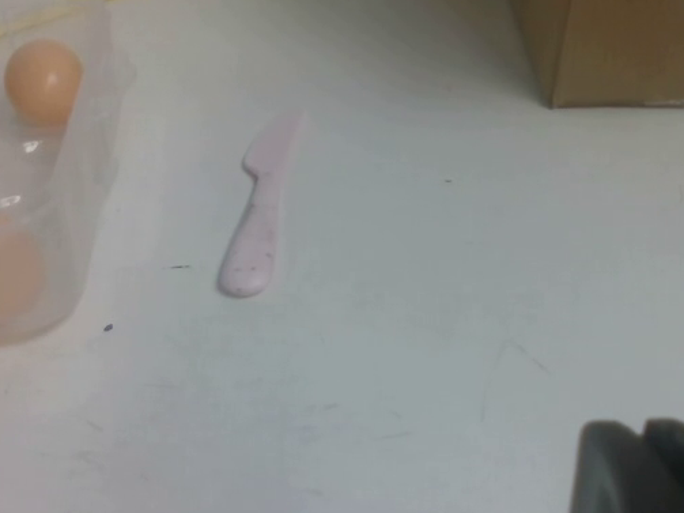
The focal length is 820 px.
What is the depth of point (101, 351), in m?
0.322
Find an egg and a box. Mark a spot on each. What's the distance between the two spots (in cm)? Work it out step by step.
Egg: pixel (45, 70), depth: about 41.4 cm
Box: pixel (607, 45), depth: about 42.5 cm
Difference in the image plane: about 28.5 cm
Depth difference = 42.5 - 41.4 = 1.1 cm
Total distance = sqrt(difference in the image plane^2 + depth difference^2) = sqrt(28.5^2 + 1.1^2) = 28.5 cm
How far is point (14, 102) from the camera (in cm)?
42.3
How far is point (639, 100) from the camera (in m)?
0.440
